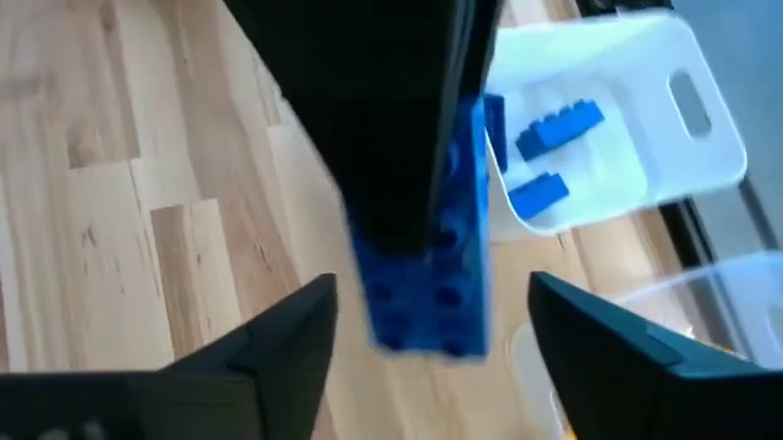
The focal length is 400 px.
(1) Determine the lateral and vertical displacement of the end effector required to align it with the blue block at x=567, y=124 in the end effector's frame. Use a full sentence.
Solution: Lining up the fingers on the blue block at x=567, y=124 means moving them 13.0 cm to the right and 1.6 cm up.
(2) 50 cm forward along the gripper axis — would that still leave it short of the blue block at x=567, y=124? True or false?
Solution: False.
